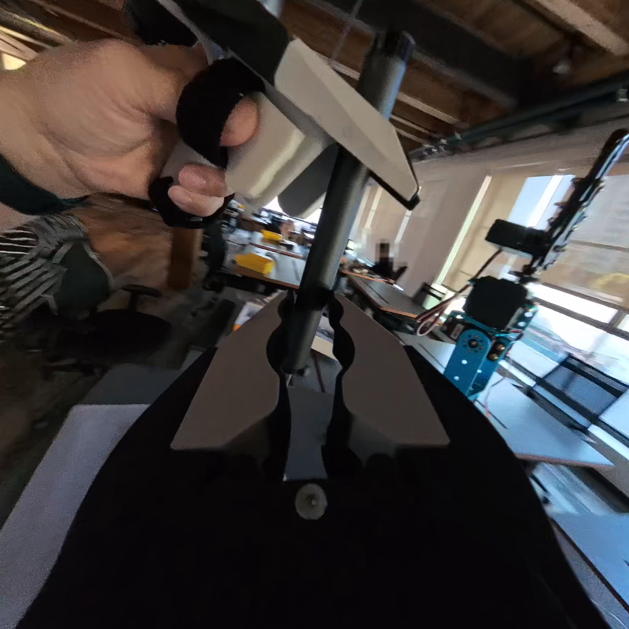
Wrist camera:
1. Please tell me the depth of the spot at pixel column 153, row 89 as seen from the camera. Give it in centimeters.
11.3 centimeters from the camera.
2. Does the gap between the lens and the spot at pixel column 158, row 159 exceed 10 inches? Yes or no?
no
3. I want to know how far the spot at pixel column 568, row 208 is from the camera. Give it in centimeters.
The spot at pixel column 568, row 208 sits about 20.0 centimeters away.
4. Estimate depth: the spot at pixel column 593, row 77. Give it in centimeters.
Looks like 259.0 centimeters.
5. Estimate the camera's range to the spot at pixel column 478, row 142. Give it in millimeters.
4186 millimeters or so.
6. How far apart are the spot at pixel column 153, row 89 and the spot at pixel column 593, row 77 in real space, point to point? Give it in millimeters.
About 4337 millimeters, straight-line.
